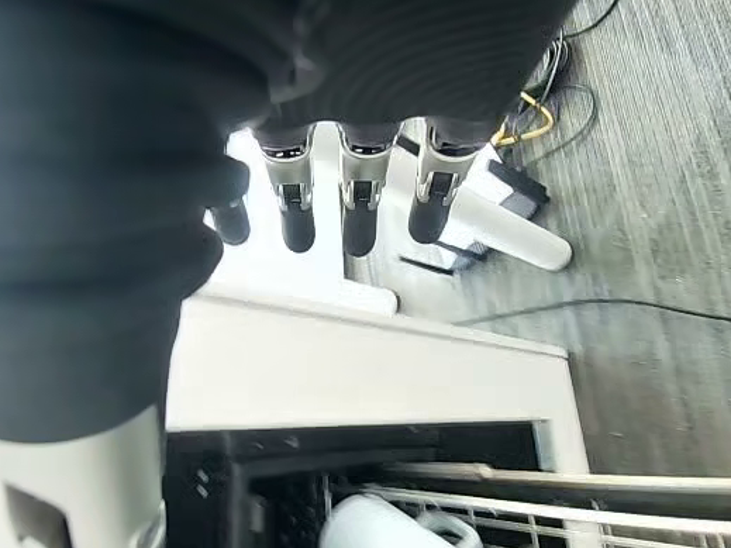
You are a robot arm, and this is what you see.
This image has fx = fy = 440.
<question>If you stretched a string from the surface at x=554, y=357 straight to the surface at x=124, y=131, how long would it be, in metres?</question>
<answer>0.716m.</answer>
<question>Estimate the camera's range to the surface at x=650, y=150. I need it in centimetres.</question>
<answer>73.9cm.</answer>
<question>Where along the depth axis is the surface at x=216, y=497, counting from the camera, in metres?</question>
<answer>0.270m.</answer>
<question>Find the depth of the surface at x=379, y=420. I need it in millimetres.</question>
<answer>393mm.</answer>
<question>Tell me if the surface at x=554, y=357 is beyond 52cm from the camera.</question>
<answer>Yes.</answer>
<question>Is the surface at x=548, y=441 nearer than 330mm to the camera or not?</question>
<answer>No.</answer>
